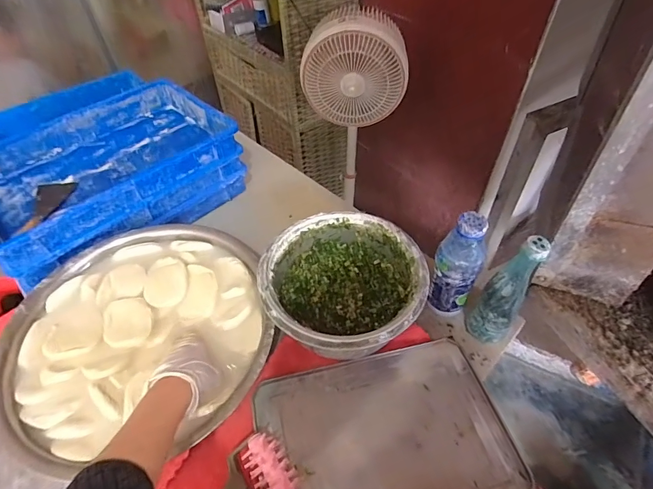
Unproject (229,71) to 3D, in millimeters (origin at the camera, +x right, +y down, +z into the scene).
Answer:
(-383, -687, 1490)

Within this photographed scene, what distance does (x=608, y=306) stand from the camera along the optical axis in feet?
1.818

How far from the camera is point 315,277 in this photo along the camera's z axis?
64.5cm

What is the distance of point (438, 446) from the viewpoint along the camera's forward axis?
52.8 cm

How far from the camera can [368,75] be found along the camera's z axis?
34.06 inches

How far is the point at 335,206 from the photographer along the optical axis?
0.949 meters

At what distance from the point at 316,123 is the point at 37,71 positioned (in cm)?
98.9

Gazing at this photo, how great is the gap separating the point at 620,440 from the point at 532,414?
0.167m

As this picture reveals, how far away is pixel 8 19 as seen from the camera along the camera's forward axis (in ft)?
3.947

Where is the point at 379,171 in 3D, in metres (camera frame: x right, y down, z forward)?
(0.209, -0.291, 1.503)

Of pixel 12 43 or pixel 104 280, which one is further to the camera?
pixel 12 43

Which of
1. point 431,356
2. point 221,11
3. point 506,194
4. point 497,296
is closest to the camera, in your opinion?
point 497,296

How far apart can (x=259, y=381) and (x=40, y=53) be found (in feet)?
4.691

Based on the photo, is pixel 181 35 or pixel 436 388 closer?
pixel 436 388

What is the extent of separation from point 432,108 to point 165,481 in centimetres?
113.9

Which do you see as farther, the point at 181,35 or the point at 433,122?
the point at 181,35

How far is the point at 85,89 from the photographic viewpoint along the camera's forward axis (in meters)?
1.102

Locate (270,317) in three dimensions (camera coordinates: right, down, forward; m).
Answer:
(-0.079, 0.102, 0.537)

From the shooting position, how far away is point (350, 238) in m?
0.692

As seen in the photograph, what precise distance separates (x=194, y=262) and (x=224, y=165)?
0.842 feet

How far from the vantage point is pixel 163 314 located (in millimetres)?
581

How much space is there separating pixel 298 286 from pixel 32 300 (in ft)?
1.335

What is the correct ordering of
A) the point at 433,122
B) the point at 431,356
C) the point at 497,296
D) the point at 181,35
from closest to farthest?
the point at 497,296
the point at 431,356
the point at 433,122
the point at 181,35
